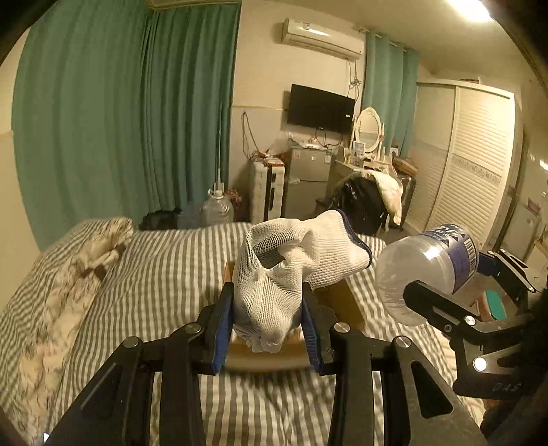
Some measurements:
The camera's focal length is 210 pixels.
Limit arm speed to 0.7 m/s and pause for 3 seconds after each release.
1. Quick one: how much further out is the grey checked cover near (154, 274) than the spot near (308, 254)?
~0.29 metres
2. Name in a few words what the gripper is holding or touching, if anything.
A white knit fabric item
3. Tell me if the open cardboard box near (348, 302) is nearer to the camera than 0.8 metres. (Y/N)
Y
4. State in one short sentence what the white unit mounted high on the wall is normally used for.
It is an air conditioner, used to cool the room.
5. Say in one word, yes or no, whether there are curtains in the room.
Yes
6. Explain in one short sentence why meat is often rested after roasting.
Resting lets the juices settle back through the meat so it stays moist when cut.
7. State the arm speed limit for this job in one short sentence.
The arm speed limit is 0.7 m/s.
